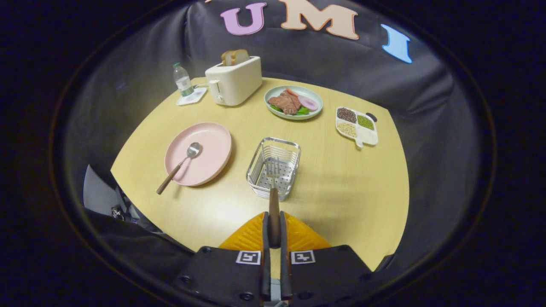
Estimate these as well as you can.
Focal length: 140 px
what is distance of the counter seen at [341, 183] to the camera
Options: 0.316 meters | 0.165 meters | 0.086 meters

0.316 meters

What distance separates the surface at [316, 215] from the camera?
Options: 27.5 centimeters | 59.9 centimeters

27.5 centimeters

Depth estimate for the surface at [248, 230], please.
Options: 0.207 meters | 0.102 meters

0.102 meters

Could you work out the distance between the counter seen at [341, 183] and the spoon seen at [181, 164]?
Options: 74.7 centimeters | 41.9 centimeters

41.9 centimeters

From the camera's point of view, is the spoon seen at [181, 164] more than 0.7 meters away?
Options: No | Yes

No

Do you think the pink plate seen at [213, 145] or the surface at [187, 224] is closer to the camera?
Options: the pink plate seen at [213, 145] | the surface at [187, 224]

the surface at [187, 224]

